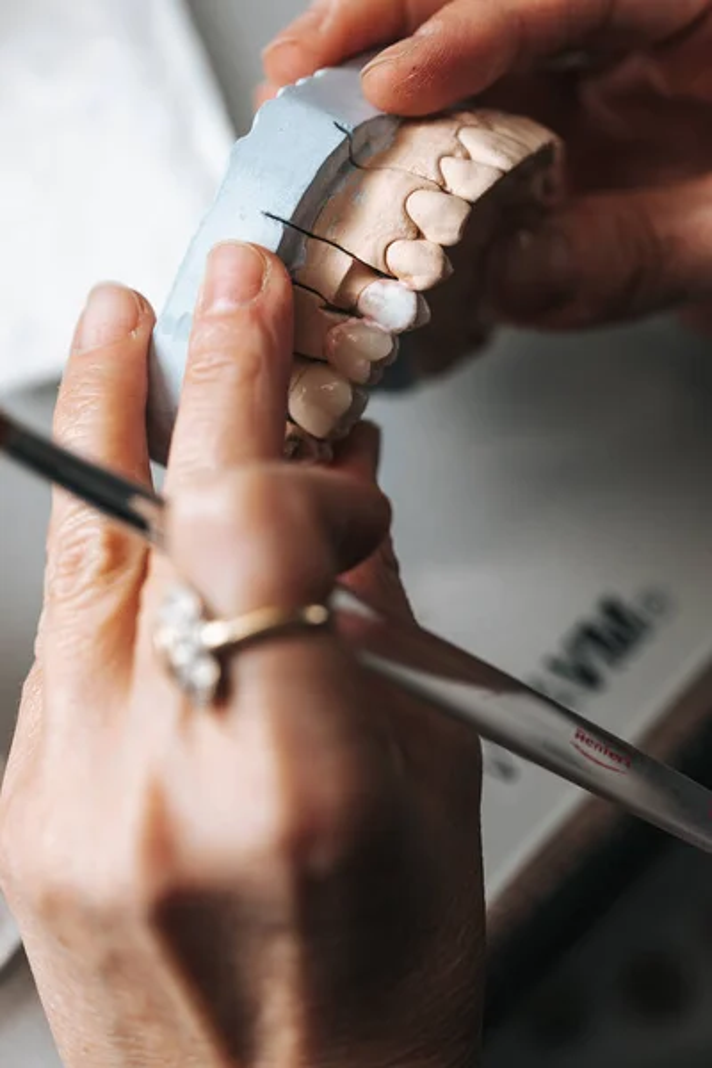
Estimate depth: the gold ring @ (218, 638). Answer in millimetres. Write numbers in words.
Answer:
two hundred eight millimetres
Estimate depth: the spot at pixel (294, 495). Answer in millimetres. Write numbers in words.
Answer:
two hundred ten millimetres
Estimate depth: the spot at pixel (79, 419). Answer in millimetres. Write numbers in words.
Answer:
two hundred fifty-four millimetres
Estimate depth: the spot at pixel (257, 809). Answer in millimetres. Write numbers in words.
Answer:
two hundred fifteen millimetres
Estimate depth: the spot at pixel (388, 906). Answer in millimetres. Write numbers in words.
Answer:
two hundred thirty-three millimetres
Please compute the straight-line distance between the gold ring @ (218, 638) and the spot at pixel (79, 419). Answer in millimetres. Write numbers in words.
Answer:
fifty-eight millimetres
